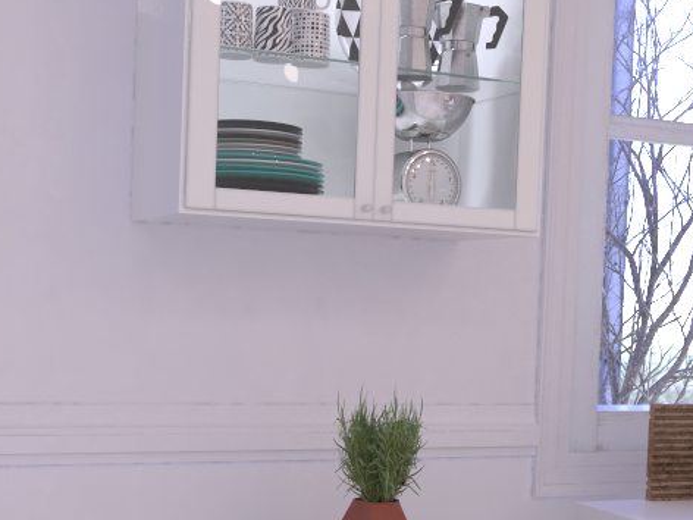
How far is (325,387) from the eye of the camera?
310 cm

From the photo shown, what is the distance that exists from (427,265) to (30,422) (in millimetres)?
1023

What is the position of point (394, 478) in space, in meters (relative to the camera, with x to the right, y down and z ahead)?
(0.10, 0.44, 2.61)

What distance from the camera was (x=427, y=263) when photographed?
10.5 feet

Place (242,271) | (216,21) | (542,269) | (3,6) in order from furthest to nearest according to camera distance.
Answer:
(542,269) → (242,271) → (3,6) → (216,21)

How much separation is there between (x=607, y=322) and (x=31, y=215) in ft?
12.1

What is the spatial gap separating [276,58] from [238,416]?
0.86 meters

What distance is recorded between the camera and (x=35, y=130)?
2.85 meters

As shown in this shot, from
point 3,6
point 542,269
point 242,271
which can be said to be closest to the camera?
point 3,6

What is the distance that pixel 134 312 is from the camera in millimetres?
2927

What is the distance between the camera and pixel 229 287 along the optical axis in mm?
3012

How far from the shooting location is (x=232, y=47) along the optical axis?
261 centimetres

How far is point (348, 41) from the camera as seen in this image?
271 cm

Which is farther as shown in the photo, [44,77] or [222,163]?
[44,77]

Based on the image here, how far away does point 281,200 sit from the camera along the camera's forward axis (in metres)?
2.64

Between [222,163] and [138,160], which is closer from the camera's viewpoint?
[222,163]

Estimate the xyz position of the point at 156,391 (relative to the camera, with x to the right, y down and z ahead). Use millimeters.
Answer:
(-428, 297, 2942)

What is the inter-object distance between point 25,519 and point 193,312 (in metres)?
0.58

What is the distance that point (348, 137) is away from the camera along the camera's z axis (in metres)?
2.70

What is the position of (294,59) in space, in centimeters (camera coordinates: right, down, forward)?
(-10, -40, 266)

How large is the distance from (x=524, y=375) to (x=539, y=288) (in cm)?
23

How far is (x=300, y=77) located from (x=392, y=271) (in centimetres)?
68

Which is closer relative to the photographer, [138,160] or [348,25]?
[348,25]
